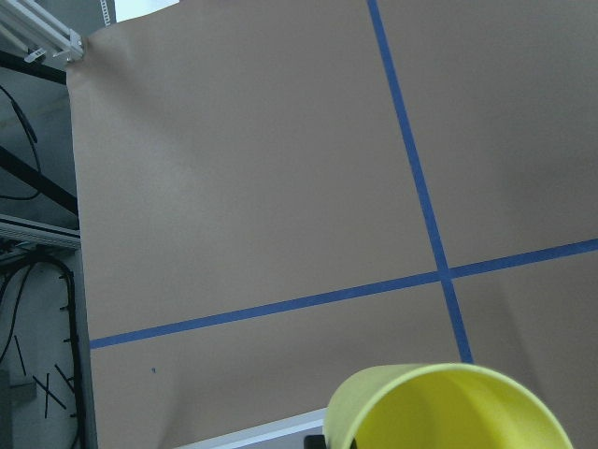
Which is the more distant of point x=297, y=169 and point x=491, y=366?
point x=297, y=169
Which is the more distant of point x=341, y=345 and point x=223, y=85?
point x=223, y=85
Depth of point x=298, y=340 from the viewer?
about 43.4 centimeters
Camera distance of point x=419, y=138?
about 44.0 centimeters
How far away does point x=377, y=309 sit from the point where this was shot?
about 42.1 centimeters
